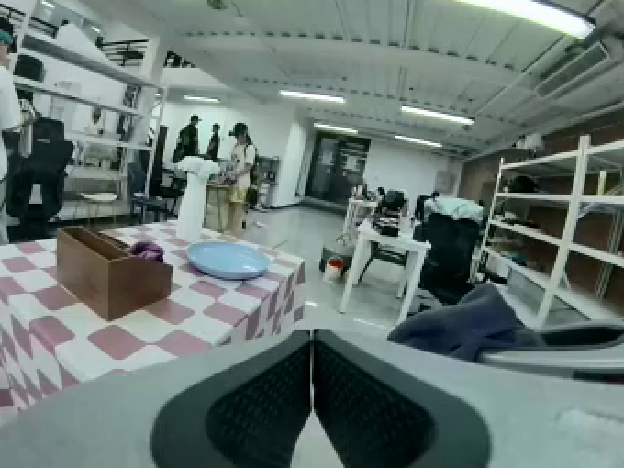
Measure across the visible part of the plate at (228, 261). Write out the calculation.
Real size ≈ 24.1 cm
Opposite edges: (189, 261), (270, 261)
Size in the image = 270 − 189 = 81 px
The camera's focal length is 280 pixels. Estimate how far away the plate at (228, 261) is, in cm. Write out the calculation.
Depth = focal length × real size / size in the image = 280 × 24.1 / 81 = 83.3 cm
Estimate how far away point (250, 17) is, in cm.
302.6
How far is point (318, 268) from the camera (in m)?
3.291
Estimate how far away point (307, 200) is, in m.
5.541
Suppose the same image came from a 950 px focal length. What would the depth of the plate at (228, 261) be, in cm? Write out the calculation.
Depth = focal length × real size / size in the image = 950 × 24.1 / 81 = 282.7 cm
